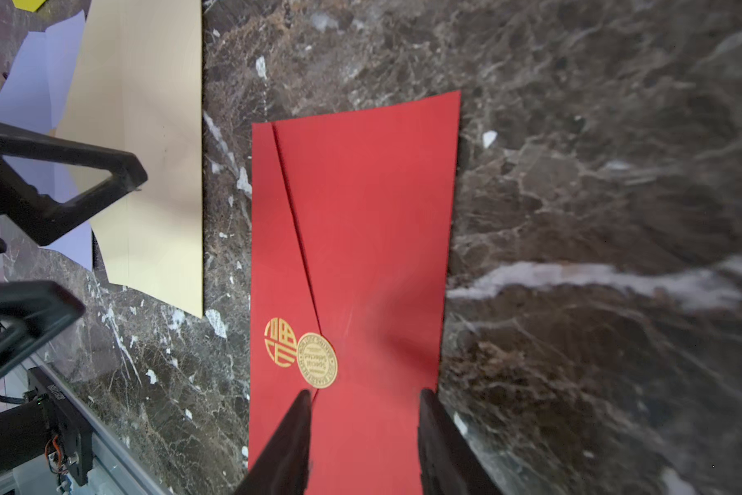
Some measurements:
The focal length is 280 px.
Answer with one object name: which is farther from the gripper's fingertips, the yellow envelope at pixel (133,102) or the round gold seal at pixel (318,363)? the yellow envelope
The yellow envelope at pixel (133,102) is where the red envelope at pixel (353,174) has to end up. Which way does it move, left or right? left
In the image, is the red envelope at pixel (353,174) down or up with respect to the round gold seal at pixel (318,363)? up
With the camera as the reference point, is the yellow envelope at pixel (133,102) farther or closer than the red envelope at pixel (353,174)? farther
